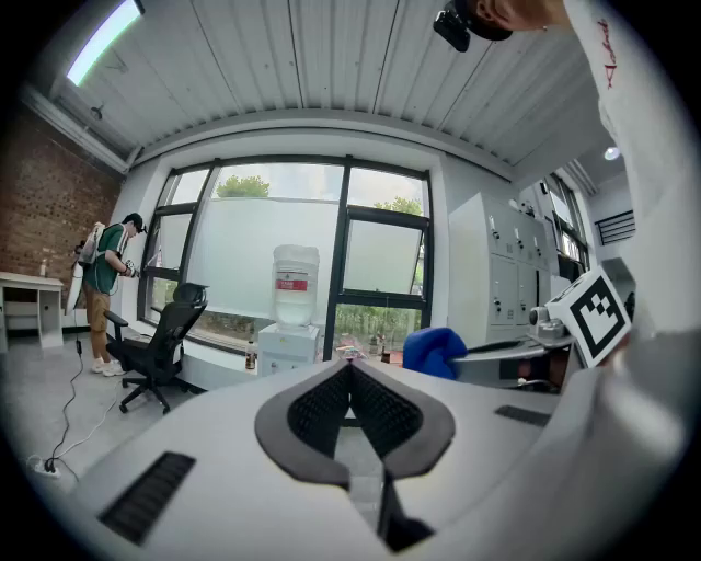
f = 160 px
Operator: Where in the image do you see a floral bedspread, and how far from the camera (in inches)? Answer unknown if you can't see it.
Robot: unknown
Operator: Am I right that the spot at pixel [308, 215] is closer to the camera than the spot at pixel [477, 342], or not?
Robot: no
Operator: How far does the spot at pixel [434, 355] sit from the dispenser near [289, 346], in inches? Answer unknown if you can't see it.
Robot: 31.0
